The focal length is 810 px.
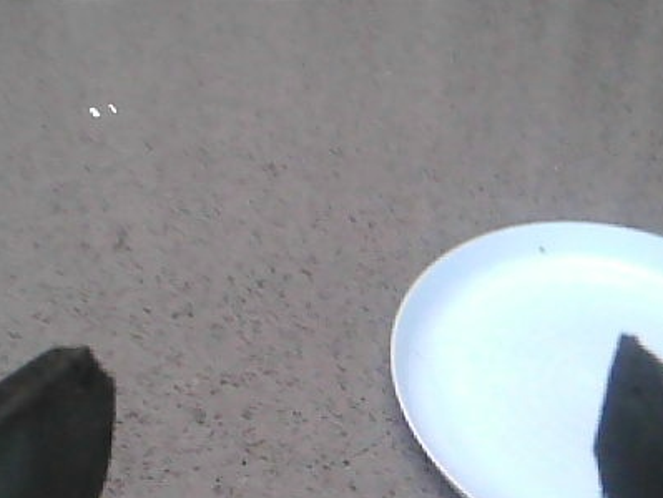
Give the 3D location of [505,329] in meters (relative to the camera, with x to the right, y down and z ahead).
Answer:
(0.083, 0.038, 0.387)

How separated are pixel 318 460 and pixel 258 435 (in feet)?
0.09

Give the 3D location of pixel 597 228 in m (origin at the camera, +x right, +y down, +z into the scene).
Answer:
(0.137, -0.011, 0.416)

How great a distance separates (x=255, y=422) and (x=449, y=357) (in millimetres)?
93

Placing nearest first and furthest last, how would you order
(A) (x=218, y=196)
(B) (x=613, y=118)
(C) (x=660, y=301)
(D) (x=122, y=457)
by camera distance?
1. (D) (x=122, y=457)
2. (C) (x=660, y=301)
3. (A) (x=218, y=196)
4. (B) (x=613, y=118)

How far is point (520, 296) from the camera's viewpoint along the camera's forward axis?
405 millimetres

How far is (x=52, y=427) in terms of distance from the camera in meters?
0.10

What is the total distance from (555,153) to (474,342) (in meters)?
0.17

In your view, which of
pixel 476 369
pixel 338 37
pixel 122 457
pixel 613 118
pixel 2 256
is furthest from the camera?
pixel 338 37

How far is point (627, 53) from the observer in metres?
0.59

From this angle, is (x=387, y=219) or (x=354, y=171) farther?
(x=354, y=171)

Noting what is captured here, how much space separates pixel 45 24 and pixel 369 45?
251mm

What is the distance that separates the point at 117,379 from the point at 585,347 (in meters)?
0.21

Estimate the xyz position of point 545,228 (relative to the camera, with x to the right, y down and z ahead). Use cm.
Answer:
(11.0, -1.1, 41.6)

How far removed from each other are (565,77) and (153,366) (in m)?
0.36

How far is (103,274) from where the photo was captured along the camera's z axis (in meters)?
0.42

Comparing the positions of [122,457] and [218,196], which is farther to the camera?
[218,196]

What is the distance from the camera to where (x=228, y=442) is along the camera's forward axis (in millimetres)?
341

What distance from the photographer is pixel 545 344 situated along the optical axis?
380 mm

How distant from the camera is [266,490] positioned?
324mm

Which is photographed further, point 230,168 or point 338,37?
point 338,37

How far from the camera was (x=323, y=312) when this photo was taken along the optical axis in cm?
39.6

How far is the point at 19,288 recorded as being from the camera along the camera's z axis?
16.13 inches
